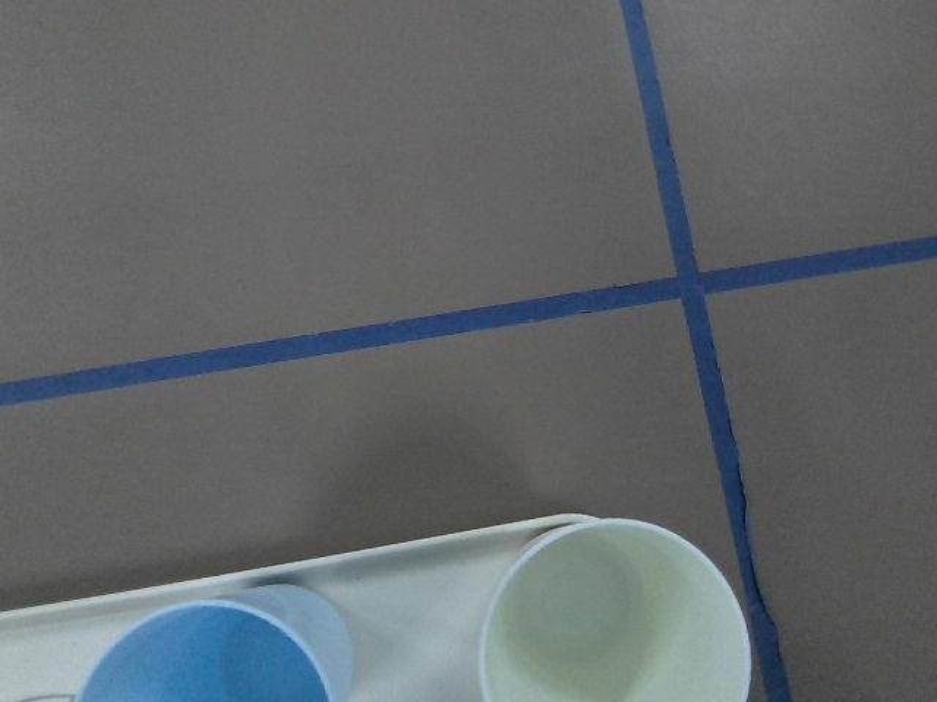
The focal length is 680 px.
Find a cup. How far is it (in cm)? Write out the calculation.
Location: (612, 610)
Endpoints: (489, 610), (740, 610)
Size in pixels = 740 - 489 = 251 px
Real size ≈ 9.5 cm
Distance from the camera = focal length × real size / size in pixels = 680 × 9.5 / 251 = 25.7 cm
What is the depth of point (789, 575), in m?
0.28
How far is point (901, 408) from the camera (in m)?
0.29
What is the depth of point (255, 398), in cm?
29.1
